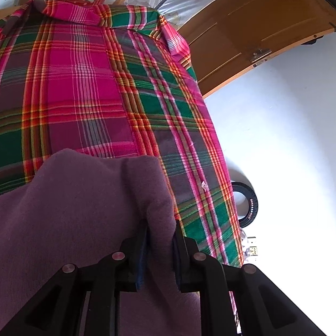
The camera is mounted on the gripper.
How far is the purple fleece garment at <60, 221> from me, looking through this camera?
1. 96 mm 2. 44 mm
1
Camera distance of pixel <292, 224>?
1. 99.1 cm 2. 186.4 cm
1
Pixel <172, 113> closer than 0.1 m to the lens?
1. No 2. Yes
1
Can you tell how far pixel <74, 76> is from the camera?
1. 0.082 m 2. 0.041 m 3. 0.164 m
3
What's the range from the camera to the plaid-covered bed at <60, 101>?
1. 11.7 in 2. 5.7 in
2
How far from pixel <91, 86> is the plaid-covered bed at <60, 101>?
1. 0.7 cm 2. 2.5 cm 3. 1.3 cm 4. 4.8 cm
4
